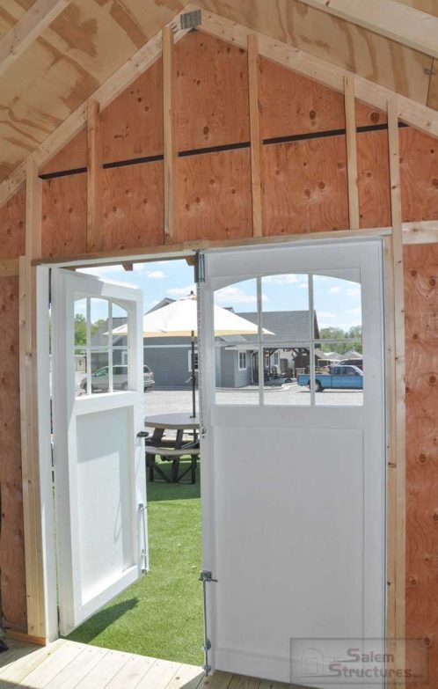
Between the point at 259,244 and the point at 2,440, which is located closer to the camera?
the point at 259,244

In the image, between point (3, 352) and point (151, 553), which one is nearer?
point (3, 352)

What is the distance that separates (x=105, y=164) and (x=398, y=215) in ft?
5.26

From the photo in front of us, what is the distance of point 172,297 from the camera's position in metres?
17.9

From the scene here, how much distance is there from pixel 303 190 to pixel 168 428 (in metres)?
3.88

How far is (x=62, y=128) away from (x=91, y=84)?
31cm

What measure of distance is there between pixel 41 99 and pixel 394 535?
9.19 ft

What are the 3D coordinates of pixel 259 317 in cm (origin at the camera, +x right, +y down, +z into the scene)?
(21, -14, 259)

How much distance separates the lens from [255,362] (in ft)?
8.56

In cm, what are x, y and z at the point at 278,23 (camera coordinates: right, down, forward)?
(28, -149, 237)

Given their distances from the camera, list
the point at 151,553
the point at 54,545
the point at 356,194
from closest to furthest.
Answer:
the point at 356,194, the point at 54,545, the point at 151,553

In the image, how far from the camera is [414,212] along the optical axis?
232cm

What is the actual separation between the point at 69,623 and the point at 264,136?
9.66 ft

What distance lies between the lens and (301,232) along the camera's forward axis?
97.7 inches

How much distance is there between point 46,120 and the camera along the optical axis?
2.85m

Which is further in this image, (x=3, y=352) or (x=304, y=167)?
(x=3, y=352)

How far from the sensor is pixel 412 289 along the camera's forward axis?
2.31m

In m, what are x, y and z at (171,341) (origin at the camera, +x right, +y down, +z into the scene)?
(-1.62, -0.09, 17.23)

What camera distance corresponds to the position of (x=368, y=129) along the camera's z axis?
2393 millimetres

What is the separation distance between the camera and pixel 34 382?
2.95m

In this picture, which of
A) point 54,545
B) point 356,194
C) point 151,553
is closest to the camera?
point 356,194

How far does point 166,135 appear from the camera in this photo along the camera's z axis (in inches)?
106

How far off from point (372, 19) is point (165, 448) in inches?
200
